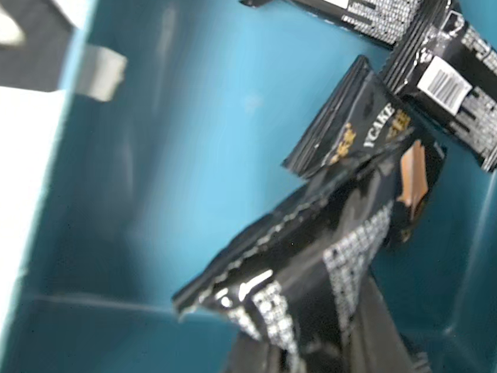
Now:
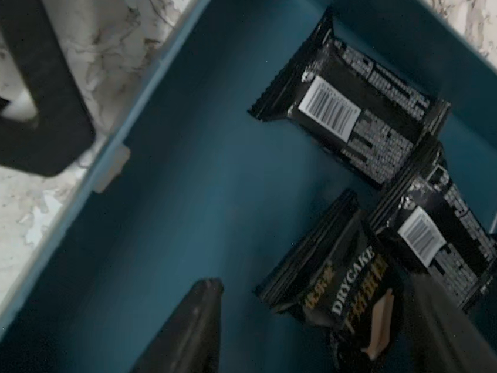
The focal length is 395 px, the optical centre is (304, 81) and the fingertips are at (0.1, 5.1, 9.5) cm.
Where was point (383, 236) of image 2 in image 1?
[402, 93]
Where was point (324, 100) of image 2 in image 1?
out of view
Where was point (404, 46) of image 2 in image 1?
out of view
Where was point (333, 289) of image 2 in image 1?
[356, 149]
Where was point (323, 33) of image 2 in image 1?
out of view
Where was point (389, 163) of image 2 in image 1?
[397, 20]
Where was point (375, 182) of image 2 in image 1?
[386, 43]
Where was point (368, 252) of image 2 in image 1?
[387, 109]
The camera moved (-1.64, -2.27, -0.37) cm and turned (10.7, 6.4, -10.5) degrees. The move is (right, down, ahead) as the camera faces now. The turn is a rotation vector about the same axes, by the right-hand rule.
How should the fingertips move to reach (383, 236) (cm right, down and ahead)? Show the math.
Same point in image 1: (402, 93)
Lens distortion: small, but non-square pixels can throw off triangulation
Estimated depth ≈ 17.5 cm
Right of the camera ≈ 3.5 cm
Down from the camera ≈ 6.4 cm
From the fingertips = (right, down, depth) - fingertips = (3.5, 6.4, 17.5) - (0.1, 5.1, 9.5) = (3.4, 1.3, 8.0) cm
Would closing now pinch that exact spot? no
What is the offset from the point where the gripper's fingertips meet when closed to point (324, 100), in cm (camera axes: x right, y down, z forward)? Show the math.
Same point in image 1: out of view, so can't triangulate
Estimated depth ≈ 16.5 cm
Right of the camera = (x - centre x) × depth / focal length = (324 - 304) × 16.5 / 395 = 0.8 cm
Down from the camera = (y - centre y) × depth / focal length = (100 - 81) × 16.5 / 395 = 0.8 cm
From the fingertips = (right, down, depth) - fingertips = (0.8, 0.8, 16.5) - (0.1, 5.1, 9.5) = (0.7, -4.3, 7.0) cm
Would closing now pinch that exact spot? no
